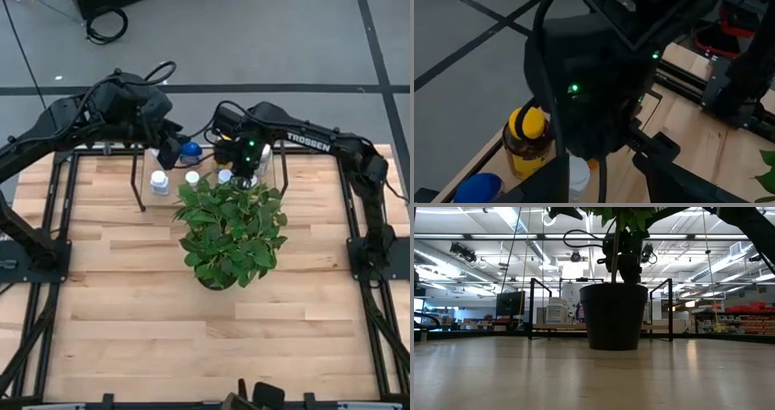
Gripper needs to face the blue cap at (477, 193). What's the shift across and up/down? Report lengths in cm. Roughly is fine. Reply in plain English.
Answer:
Shift 15 cm to the left and 14 cm down.
Relative to the hand, does the yellow cap at (535, 122) fall on the left or right? Reply in plain English.
Answer:
Pretty sure it's left.
tcp to the blue cap at (477, 193) along the approach axis, how far
Report lengths in cm. Roughly is fine. Reply in plain English.
Answer:
Roughly 18 cm ahead of the tips.
camera to the yellow cap at (535, 122) distance pls
Report lengths in cm. Roughly is fine. Reply in plain English.
Answer:
That's 35 cm.
